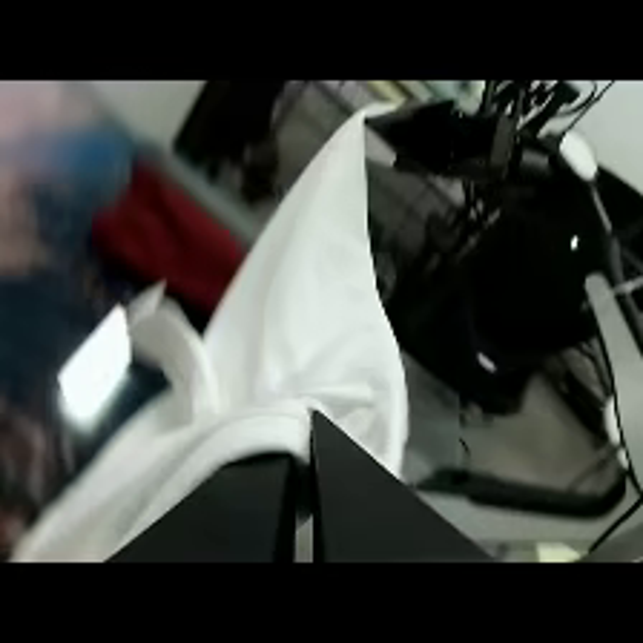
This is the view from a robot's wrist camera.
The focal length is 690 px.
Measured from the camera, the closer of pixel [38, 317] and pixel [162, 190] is pixel [38, 317].
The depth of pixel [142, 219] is 107 cm.
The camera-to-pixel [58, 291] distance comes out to 94 cm.
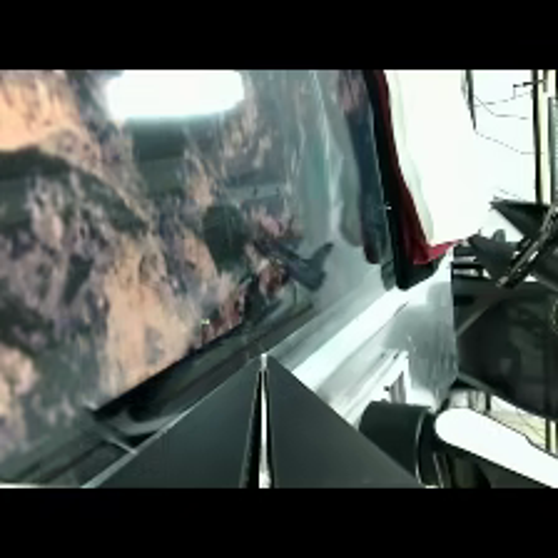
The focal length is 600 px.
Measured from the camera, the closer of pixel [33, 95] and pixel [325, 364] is pixel [33, 95].
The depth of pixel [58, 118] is 41 cm.
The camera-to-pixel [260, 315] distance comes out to 62 cm.
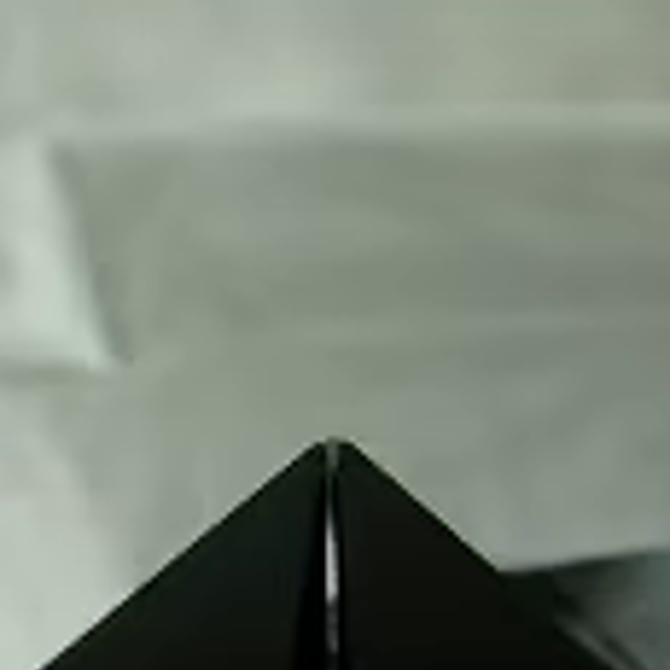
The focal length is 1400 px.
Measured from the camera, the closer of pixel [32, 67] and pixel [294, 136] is pixel [32, 67].
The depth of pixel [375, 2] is 35 cm.
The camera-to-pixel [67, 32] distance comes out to 29 cm.
